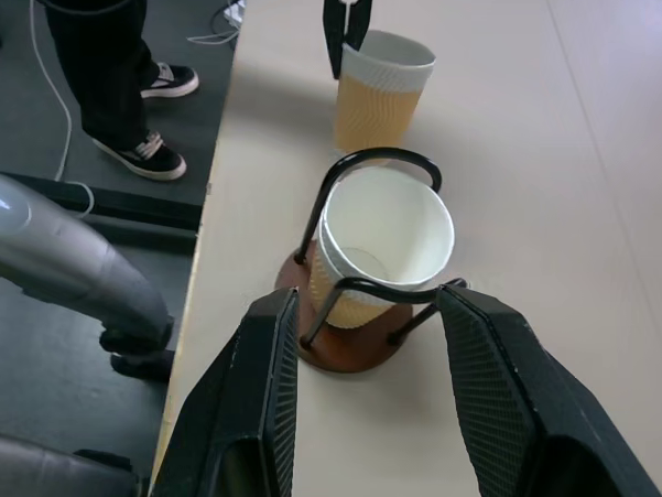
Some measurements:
held cup (x, y) = x=382, y=90
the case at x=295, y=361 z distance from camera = Can't see any case
point x=109, y=170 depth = 46.4 in
holder (x, y) = x=350, y=343
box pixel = Can't see any box
